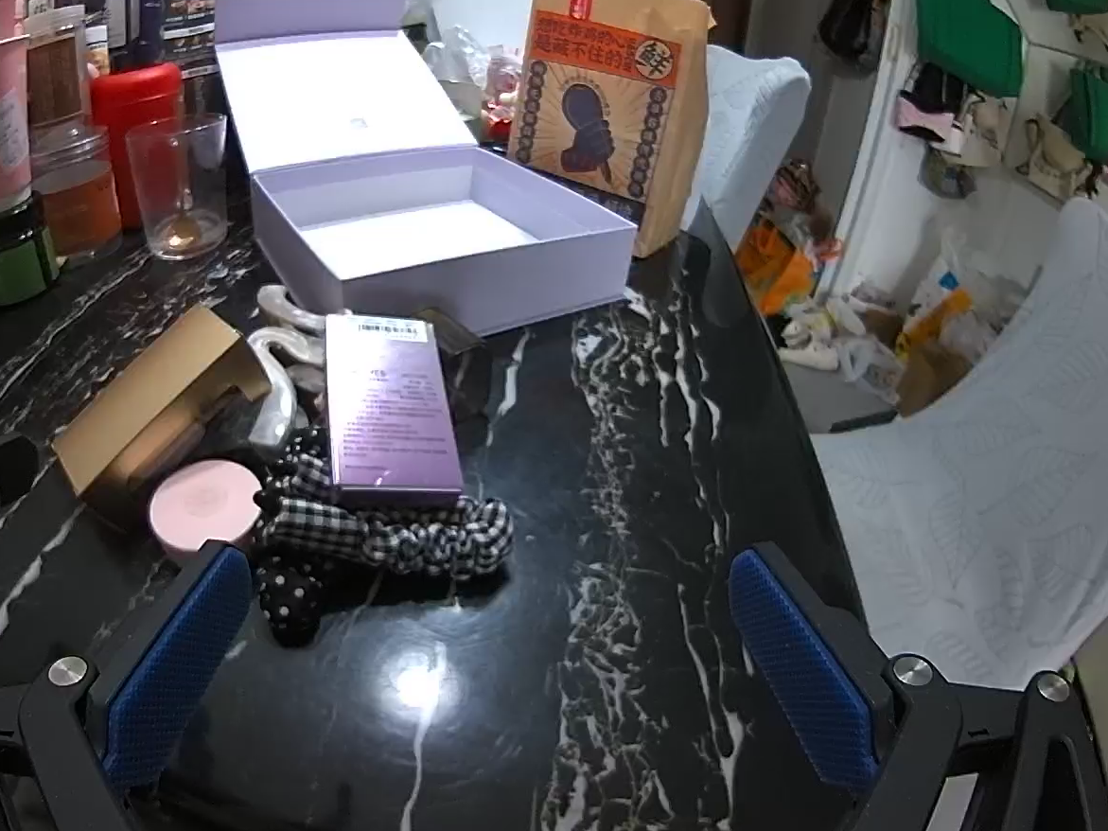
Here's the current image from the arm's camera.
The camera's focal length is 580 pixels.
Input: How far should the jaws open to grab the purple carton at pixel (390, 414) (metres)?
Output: 0.050 m
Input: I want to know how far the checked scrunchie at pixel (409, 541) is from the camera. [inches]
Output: 8.1 in
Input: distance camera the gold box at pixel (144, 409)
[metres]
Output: 0.211 m
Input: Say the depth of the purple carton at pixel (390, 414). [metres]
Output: 0.227 m
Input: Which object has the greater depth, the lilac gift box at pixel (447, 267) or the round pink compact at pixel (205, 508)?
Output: The lilac gift box
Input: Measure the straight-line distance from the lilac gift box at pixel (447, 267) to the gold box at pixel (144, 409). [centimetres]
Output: 18.0 cm
